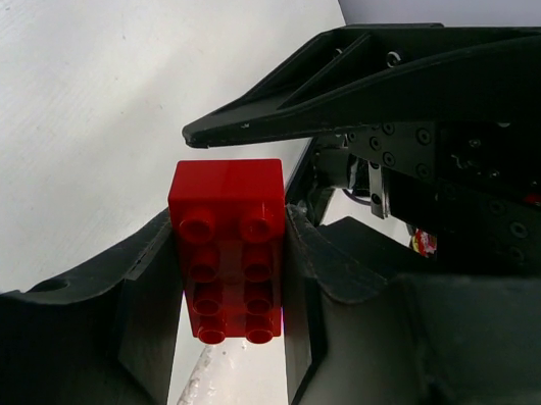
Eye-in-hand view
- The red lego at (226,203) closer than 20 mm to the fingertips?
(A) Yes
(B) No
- (B) No
